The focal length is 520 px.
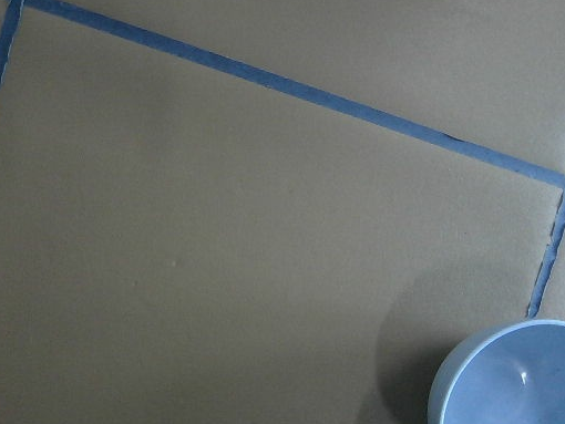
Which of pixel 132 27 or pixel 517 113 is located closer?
pixel 132 27

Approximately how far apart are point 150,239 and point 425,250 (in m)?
0.193

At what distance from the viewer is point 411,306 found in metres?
0.369

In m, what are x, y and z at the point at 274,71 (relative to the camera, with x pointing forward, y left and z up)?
(0.352, 0.006, 0.095)

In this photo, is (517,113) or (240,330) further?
(517,113)

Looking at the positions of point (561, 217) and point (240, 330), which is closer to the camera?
point (240, 330)

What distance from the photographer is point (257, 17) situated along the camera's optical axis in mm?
350

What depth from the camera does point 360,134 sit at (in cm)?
36.3

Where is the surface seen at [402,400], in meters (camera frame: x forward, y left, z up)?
(0.368, -0.086, -0.135)

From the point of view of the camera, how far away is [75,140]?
0.328 meters

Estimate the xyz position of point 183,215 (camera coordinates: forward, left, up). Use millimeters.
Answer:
(340, 66, -2)

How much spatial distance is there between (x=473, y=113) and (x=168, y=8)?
0.223 m

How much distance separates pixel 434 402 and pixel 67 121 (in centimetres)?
29.8

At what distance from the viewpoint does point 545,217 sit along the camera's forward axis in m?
0.390

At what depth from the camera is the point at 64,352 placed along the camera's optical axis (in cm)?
32.5

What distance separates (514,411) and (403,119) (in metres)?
0.223

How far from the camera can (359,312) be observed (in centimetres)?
36.2

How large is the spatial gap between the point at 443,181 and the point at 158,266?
208 mm

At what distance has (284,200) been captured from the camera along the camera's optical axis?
0.353 m

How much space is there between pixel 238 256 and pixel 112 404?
0.423 feet

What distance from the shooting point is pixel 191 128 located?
1.120 feet
